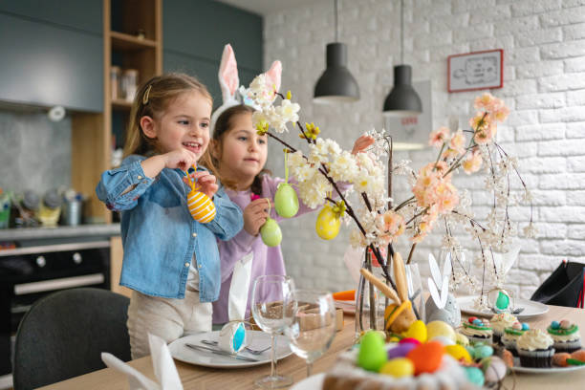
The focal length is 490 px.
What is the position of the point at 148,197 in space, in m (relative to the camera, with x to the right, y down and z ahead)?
(-0.40, 0.01, 1.36)

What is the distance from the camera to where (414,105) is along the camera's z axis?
9.03 ft

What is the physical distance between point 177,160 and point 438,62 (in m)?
2.64

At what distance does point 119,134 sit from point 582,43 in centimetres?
315

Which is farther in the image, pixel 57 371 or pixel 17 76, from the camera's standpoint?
pixel 17 76

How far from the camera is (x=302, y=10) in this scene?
4090 mm

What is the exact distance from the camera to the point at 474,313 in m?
1.30

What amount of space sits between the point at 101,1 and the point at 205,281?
8.38 ft

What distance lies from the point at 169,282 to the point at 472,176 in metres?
2.47

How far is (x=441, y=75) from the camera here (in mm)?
3387

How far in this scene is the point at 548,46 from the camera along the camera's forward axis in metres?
2.98

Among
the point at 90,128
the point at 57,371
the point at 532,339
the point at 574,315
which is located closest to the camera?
the point at 532,339

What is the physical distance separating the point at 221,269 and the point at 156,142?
453 millimetres

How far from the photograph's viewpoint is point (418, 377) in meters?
0.48

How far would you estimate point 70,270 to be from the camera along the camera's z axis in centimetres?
286

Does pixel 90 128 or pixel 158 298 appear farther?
pixel 90 128

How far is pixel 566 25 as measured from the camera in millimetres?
2924

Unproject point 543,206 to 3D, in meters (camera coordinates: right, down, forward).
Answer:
(1.54, 0.07, 3.00)

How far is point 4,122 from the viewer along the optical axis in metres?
3.18

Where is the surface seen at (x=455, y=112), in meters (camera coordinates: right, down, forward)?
(1.11, -0.56, 3.32)

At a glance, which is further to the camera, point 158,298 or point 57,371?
point 158,298

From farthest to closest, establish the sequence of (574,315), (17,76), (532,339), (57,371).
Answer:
1. (17,76)
2. (574,315)
3. (57,371)
4. (532,339)

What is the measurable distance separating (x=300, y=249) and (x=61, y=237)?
1918 mm
